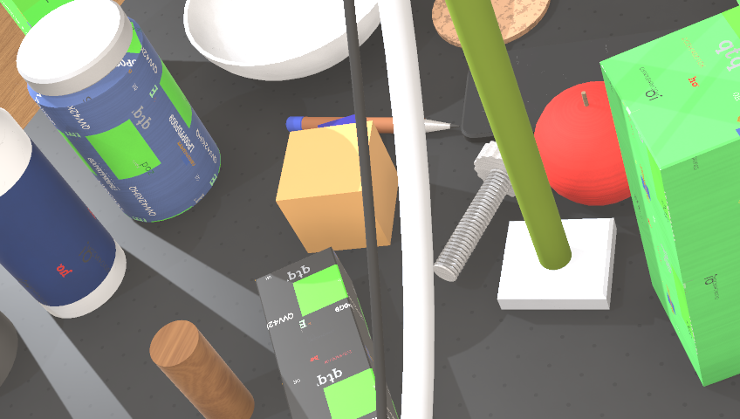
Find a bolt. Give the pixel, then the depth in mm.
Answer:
[476, 213], 667 mm

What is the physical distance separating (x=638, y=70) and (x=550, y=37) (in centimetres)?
29.5

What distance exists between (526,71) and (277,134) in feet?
0.596

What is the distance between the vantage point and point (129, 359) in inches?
28.29

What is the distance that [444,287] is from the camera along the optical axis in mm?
674

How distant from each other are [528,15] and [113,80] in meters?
0.291

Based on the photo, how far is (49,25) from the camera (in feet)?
2.346

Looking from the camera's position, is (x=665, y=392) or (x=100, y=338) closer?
(x=665, y=392)

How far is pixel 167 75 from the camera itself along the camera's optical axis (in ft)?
2.416

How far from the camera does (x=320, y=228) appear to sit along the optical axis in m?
0.701

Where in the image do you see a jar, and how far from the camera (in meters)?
(119, 108), 0.700 meters

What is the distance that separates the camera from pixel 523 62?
0.756 m

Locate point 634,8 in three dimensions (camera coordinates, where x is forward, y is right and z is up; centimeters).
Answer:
(76.5, 18.0, 13.6)

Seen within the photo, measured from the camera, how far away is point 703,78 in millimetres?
470

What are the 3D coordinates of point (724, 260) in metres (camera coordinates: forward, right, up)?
(0.504, 0.159, -0.023)

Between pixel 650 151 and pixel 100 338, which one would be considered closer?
pixel 650 151

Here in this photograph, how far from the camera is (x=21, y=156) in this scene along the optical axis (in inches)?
26.40

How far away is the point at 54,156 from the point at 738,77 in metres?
0.564

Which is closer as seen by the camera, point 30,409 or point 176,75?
point 30,409
